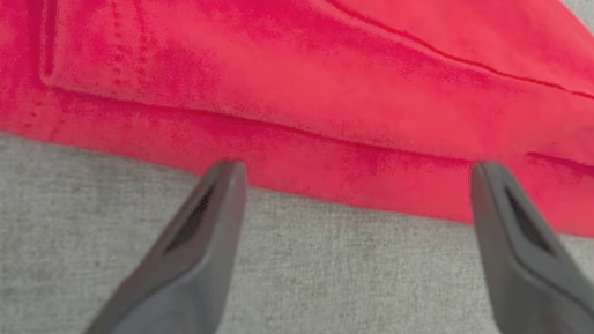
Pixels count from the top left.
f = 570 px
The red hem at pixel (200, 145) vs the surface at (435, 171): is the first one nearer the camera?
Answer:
yes
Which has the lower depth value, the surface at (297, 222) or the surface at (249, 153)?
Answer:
The surface at (249, 153) is closer.
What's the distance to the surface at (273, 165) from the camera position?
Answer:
The depth is 14.0 centimetres.
